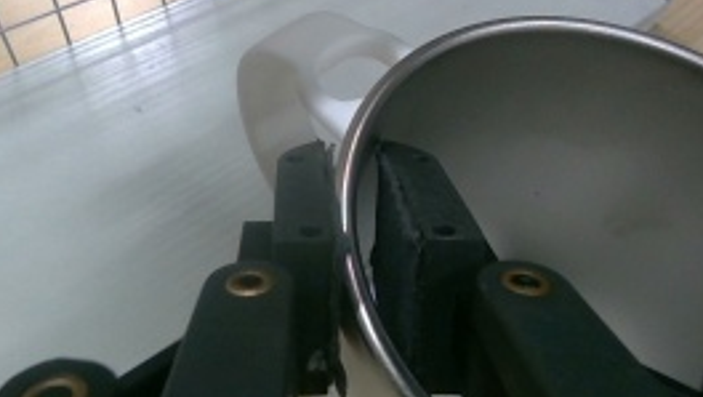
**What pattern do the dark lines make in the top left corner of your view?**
A grid

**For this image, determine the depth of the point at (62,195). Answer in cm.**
About 20.5 centimeters from the camera.

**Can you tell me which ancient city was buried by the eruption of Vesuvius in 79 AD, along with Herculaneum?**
Pompeii

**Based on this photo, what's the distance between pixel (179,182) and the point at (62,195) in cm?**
Somewhere around 4.3 centimeters.

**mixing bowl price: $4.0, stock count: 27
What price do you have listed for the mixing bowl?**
The mixing bowl is listed at $4.0.

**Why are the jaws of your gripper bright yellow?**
They aren't yellow; the gripper's jaws are black.

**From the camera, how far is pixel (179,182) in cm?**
The depth is 21.4 centimeters.

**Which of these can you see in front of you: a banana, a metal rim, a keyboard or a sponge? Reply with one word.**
Rim

